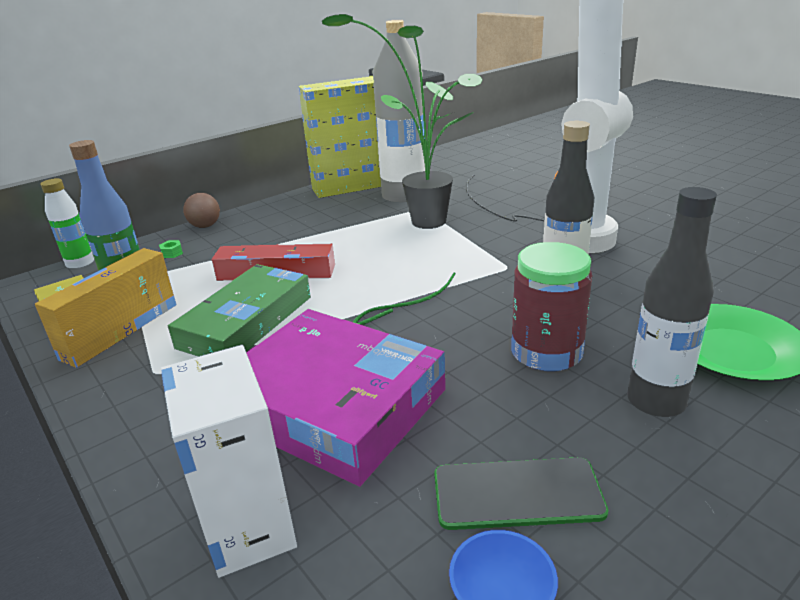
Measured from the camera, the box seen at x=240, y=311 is seven hundred eighty-nine millimetres away.
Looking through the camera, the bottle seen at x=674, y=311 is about five hundred seventy-three millimetres away.
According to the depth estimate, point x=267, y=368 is six hundred fifty-five millimetres from the camera.
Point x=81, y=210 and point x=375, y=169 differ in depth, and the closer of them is point x=81, y=210.
